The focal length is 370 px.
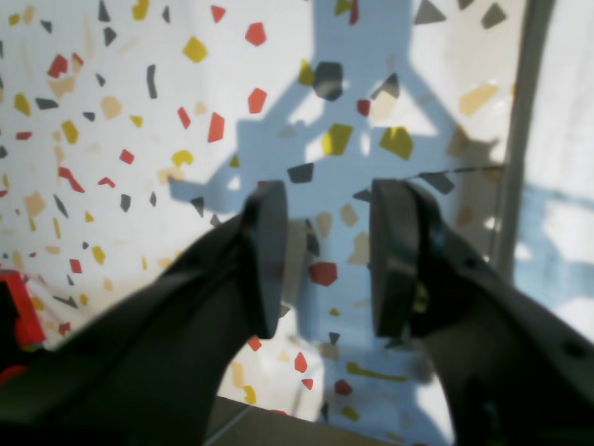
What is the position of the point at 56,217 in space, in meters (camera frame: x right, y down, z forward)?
(-0.149, -0.003, 0.245)

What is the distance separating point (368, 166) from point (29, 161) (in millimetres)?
213

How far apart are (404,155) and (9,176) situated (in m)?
0.253

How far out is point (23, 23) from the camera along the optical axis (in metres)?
0.208

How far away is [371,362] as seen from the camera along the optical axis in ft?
0.549

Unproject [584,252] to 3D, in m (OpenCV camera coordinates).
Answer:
(0.100, 0.010, 0.115)

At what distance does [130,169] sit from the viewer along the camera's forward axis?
204mm

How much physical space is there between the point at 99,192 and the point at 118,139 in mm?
36

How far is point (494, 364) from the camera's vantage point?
66 millimetres

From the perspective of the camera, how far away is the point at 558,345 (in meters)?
0.056

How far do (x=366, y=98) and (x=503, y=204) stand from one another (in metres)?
0.064

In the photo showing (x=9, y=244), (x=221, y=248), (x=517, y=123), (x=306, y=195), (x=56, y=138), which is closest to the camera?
(x=221, y=248)

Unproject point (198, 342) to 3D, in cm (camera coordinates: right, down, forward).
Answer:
(-2.0, 2.5, 8.0)

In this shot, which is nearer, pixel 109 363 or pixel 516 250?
pixel 109 363

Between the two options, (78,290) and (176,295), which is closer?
(176,295)

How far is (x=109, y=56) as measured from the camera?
0.618ft

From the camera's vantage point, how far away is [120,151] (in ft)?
0.669

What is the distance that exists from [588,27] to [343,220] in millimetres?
104

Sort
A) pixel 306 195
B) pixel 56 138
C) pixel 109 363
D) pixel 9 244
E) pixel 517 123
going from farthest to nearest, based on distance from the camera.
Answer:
pixel 9 244
pixel 56 138
pixel 306 195
pixel 517 123
pixel 109 363

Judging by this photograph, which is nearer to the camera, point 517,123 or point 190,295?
point 190,295

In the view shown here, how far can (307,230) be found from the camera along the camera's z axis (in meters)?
0.165

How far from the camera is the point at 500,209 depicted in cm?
12.5

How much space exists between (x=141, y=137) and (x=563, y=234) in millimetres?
192
